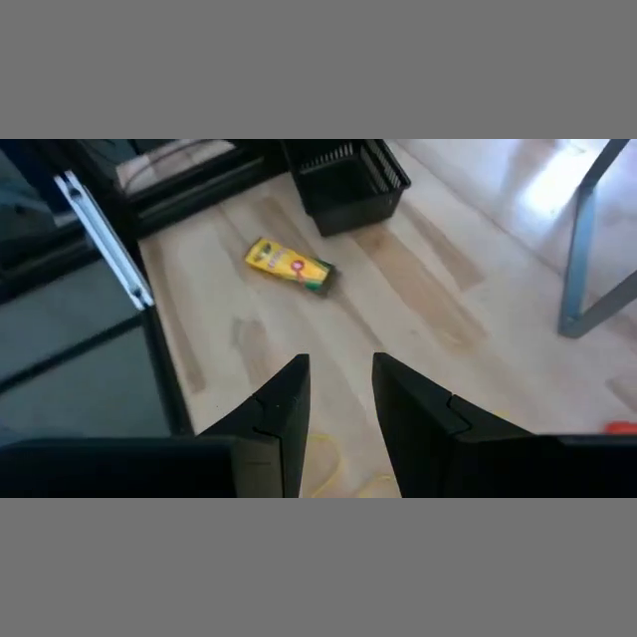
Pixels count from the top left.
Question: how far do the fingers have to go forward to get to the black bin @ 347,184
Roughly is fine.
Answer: 36 centimetres

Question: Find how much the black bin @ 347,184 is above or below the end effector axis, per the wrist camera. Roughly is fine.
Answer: 7 centimetres up

